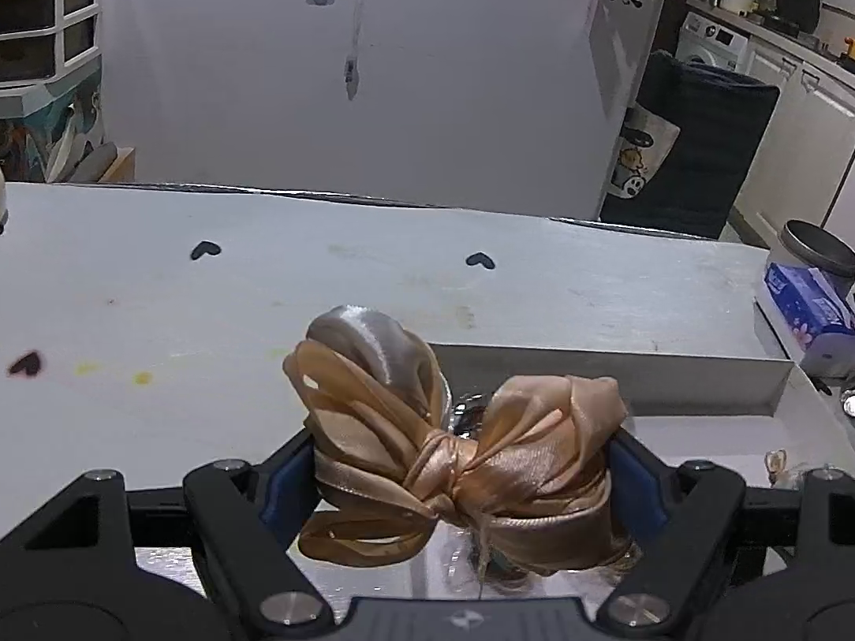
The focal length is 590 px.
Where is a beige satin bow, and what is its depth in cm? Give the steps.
Location: (529, 488)
Opposite edges: (314, 438), (602, 450)
Size in the image = sqrt((602 - 314)^2 + (450 - 438)^2) = 288 px
Actual size: about 6.3 cm
Depth = focal length * actual size / size in the image = 590 * 6.3 / 288 = 12.9 cm
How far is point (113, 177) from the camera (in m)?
1.05
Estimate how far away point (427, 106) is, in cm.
116.1
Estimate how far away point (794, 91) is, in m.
2.00
